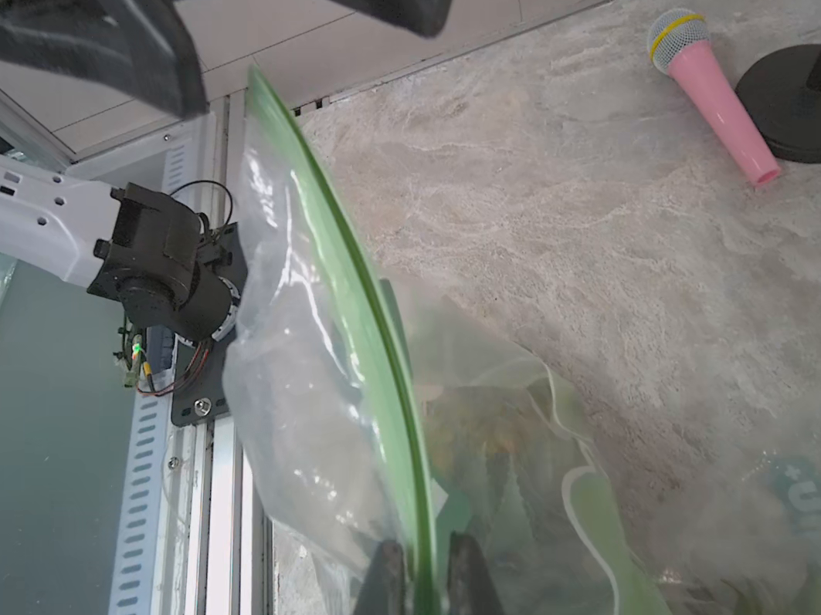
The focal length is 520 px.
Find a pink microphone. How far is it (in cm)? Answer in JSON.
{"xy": [679, 45], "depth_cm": 47.2}
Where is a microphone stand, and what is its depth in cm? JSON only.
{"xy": [818, 93], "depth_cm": 44.0}
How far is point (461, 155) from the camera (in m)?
0.544
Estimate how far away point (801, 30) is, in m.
0.492
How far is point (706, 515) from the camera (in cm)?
34.1
